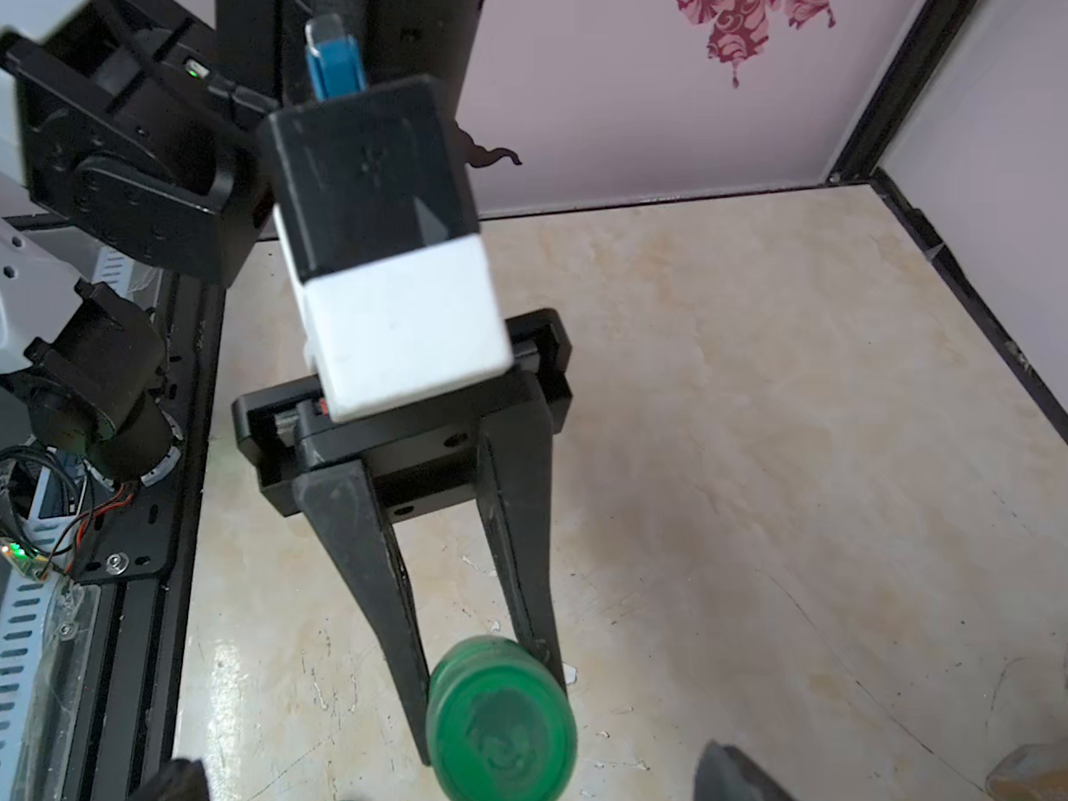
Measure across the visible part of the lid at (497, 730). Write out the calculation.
Actual span: about 3.4 cm
Edge pixels: (425, 730), (576, 730)
Span in pixels = 576 - 425 = 151 px
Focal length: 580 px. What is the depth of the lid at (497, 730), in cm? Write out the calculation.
Distance from the camera = focal length * actual span / span in pixels = 580 * 3.4 / 151 = 13.1 cm
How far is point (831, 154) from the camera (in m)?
0.69
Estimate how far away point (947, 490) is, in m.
0.46
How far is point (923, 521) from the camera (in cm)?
44.5
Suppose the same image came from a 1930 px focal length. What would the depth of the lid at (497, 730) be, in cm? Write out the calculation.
Distance from the camera = focal length * actual span / span in pixels = 1930 * 3.4 / 151 = 43.5 cm
